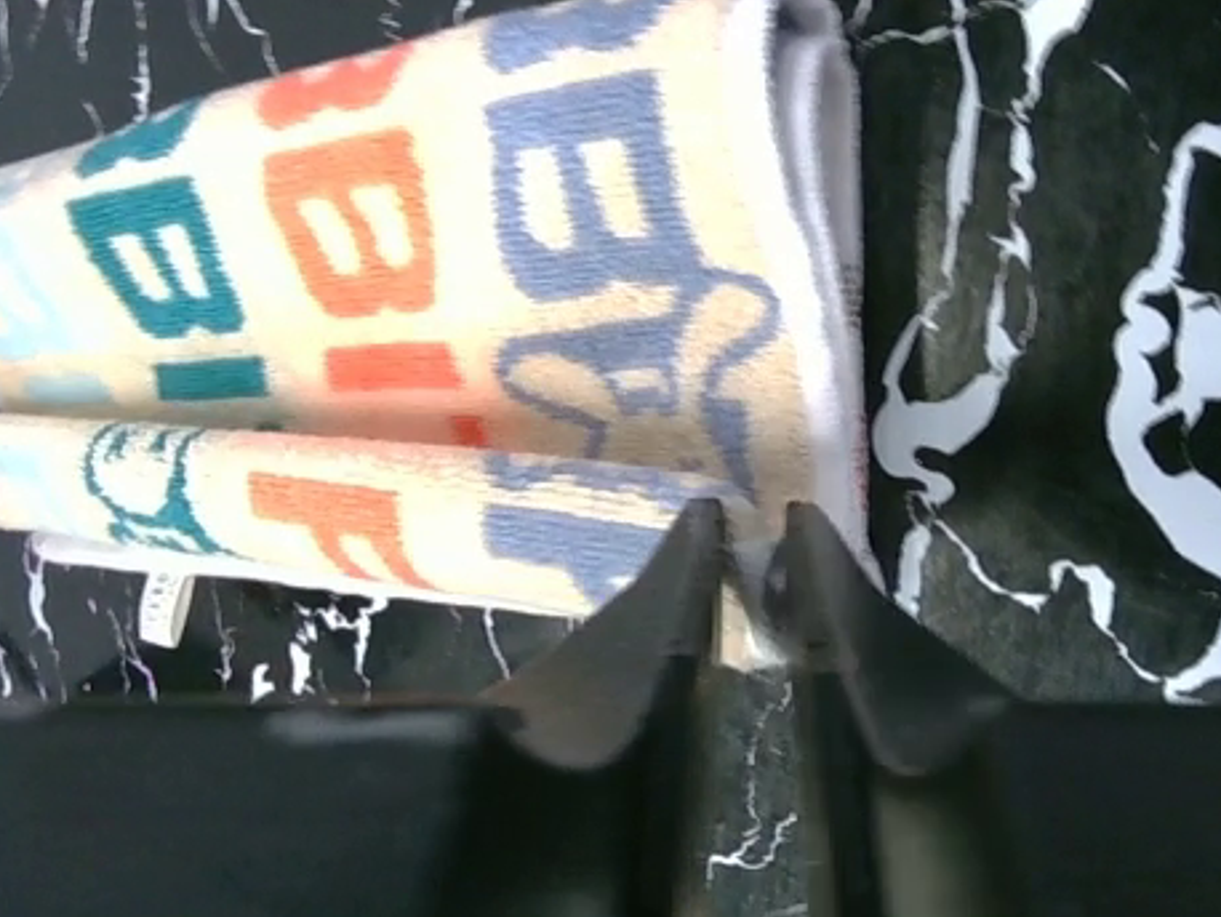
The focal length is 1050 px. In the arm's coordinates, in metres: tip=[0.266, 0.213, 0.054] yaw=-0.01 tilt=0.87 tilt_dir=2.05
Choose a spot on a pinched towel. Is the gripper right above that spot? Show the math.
Pinched towel: pixel (419, 315)
Where the gripper would land: (771, 520)
Offset right in the picture: about -0.082 m
Offset up in the picture: about 0.027 m
Picture right, in the arm's axes = (cos(yaw), sin(yaw)) = (cos(-0.01), sin(-0.01)) = (1.000, -0.010)
Picture up, in the arm's axes = (-sin(yaw), cos(yaw)) = (0.010, 1.000)
Move = offset right * picture right + offset up * picture up = -0.082 * (1.000, -0.010) + 0.027 * (0.010, 1.000) = (-0.082, 0.028) m
Goal = tip + move = (0.266, 0.213) + (-0.082, 0.028) = (0.184, 0.241) m
Length of the move = sqrt((-0.082)^2 + 0.028^2) = 0.087 m
Lined up (within 0.02 m)? 0.087 >= 0.02, so no
